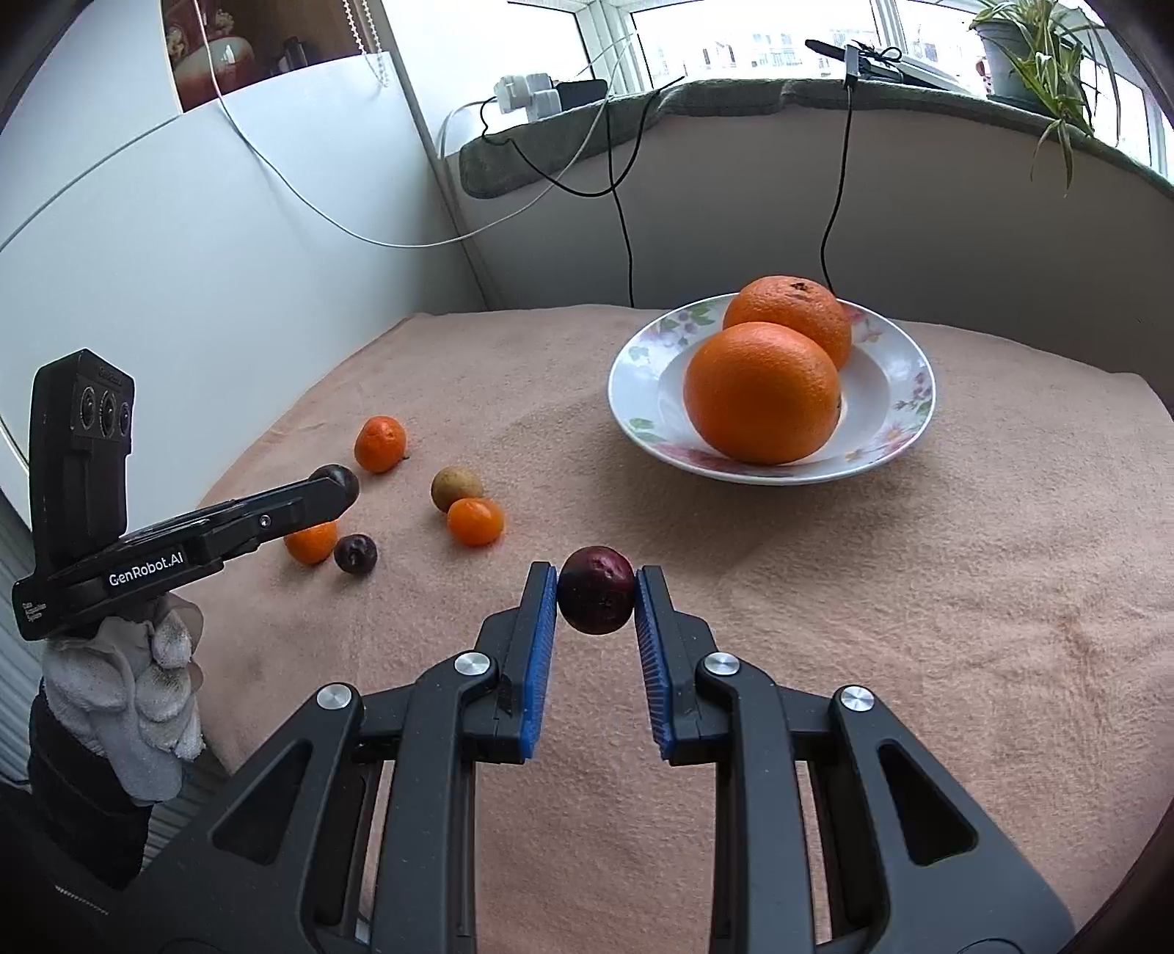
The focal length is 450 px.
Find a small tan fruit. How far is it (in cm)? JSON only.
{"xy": [454, 485], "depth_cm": 23.7}
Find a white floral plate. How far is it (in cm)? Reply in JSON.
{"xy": [886, 379], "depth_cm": 20.9}
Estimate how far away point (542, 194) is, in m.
0.50
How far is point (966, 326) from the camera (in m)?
0.34
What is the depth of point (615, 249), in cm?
49.4
